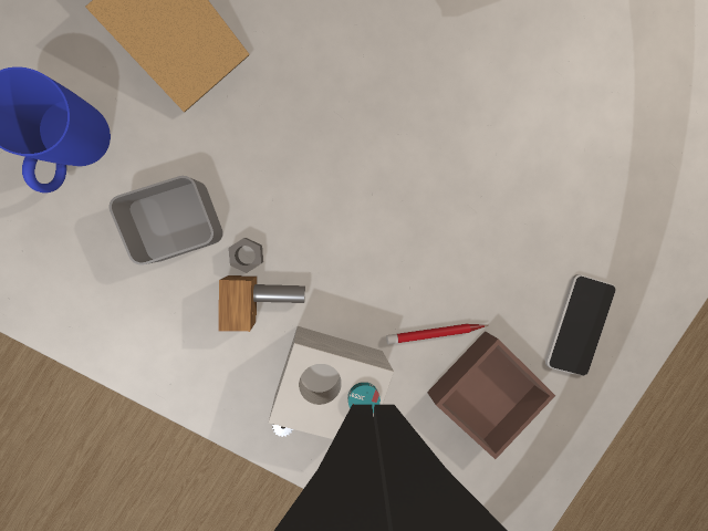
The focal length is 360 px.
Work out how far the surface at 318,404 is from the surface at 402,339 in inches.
5.6
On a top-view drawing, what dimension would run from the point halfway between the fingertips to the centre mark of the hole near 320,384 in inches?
4.6
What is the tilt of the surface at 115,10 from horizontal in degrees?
21
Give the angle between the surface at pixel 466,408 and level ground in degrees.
0
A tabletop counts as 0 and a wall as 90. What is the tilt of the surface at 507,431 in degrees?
89
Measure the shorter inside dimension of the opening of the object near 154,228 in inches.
3.1
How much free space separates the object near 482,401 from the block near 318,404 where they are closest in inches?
3.2
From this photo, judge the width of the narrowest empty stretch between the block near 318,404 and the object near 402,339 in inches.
0.5
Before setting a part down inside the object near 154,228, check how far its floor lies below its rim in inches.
1.6
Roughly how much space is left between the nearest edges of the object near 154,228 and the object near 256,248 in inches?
0.7
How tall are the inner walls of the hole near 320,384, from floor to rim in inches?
1.3
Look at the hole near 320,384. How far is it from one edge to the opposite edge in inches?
2.0
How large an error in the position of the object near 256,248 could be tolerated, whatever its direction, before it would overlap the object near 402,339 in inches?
7.6
